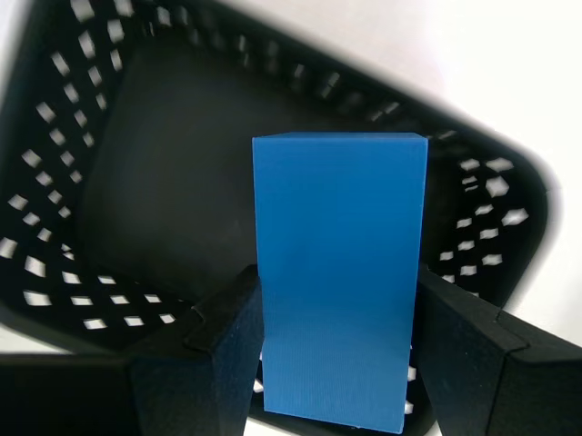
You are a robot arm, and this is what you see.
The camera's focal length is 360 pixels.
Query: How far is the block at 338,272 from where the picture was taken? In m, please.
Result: 0.090m.
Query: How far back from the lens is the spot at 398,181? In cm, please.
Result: 8.1cm.
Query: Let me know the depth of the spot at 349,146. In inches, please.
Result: 3.2in.
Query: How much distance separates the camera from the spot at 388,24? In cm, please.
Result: 18.2cm.
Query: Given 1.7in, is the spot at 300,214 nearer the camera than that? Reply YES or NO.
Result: NO.
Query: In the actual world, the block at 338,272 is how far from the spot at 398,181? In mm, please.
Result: 27mm.
